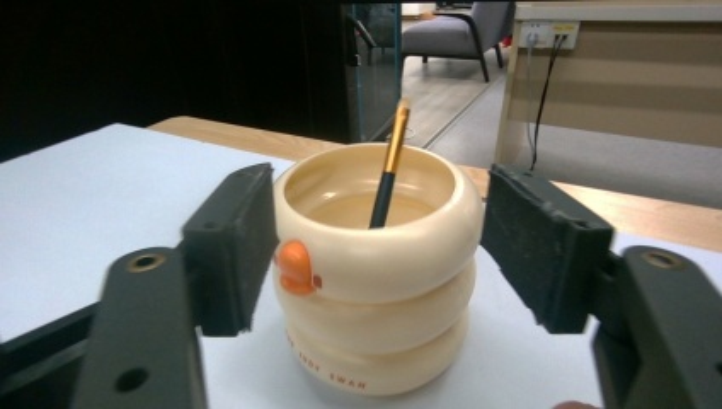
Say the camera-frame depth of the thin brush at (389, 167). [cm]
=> 18.8 cm.
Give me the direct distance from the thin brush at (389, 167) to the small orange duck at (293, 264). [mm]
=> 76 mm.
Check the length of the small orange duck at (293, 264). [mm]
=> 20 mm.
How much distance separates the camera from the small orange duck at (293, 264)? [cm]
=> 13.8 cm.
